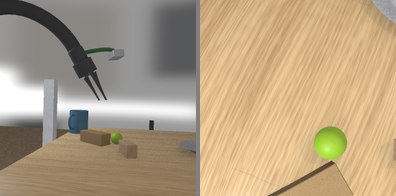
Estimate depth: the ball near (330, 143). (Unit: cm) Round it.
Approx. 24 cm.
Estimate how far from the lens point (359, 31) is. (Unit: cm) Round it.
Approx. 31 cm.
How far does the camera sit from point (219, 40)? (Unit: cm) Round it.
Approx. 31 cm.
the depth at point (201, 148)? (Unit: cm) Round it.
Approx. 28 cm.
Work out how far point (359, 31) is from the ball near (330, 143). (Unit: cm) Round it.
Approx. 17 cm.
